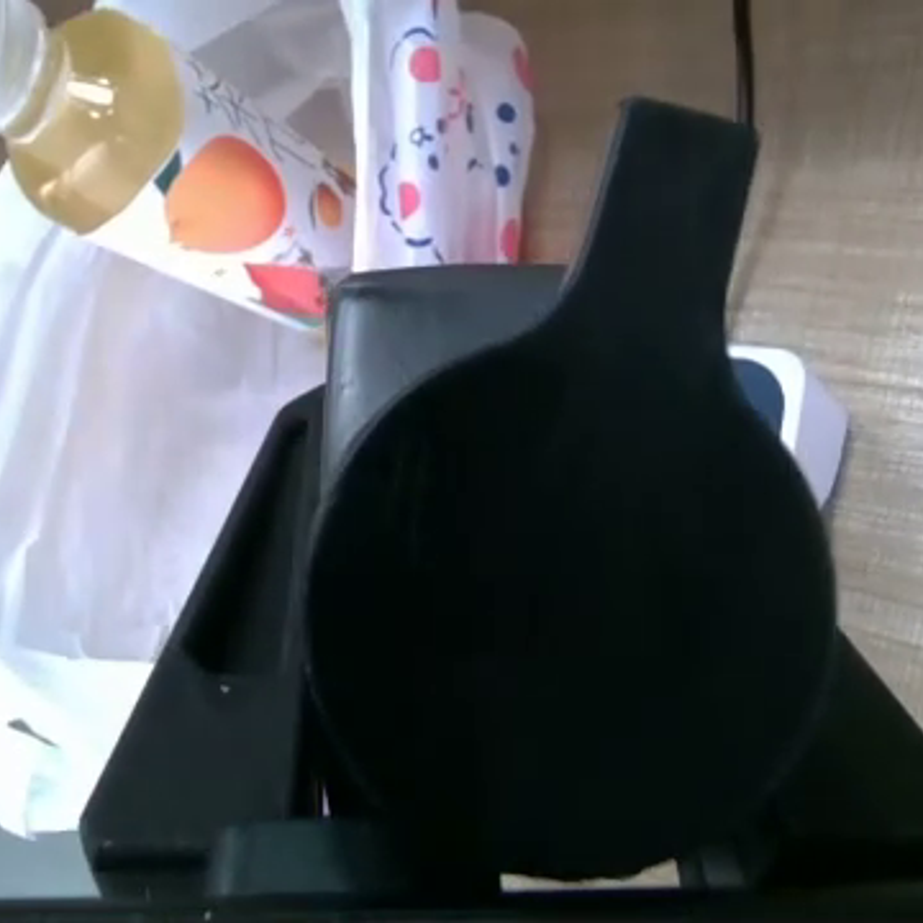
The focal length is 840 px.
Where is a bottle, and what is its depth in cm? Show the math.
Location: (152, 162)
Opposite edges: (87, 238), (179, 54)
Apparent size = sqrt((179 - 87)^2 + (238 - 54)^2) = 206 px
Real size: about 6.4 cm
Depth = focal length * real size / apparent size = 840 * 6.4 / 206 = 26.1 cm
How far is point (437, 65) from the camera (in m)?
0.274
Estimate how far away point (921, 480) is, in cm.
23.9
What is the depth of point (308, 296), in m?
0.335
